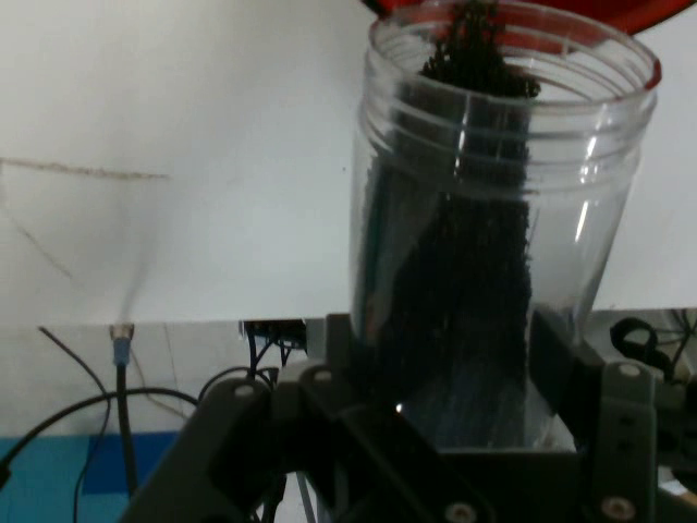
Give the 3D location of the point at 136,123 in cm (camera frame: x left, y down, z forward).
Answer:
(9.7, -6.3, 30.4)

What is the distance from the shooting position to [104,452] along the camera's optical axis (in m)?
1.57

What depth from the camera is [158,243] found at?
1.190 feet

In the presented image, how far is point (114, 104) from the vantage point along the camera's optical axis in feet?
0.97

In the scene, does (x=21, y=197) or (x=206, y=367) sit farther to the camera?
(x=206, y=367)

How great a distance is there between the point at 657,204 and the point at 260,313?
0.815 feet

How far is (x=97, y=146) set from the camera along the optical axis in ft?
1.02

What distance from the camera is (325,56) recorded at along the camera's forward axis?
28.9 cm

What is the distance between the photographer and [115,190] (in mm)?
331

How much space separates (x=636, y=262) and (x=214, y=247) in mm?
270

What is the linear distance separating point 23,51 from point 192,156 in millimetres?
83

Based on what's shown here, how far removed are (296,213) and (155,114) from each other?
9.2cm

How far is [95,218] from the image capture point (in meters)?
0.34

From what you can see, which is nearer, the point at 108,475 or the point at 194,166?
the point at 194,166

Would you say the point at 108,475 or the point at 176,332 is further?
the point at 108,475

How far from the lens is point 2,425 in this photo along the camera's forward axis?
1474mm

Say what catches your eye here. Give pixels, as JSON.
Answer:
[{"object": "jar", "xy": [479, 240]}]

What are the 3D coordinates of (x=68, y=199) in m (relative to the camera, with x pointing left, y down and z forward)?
(0.141, -0.030, 0.332)
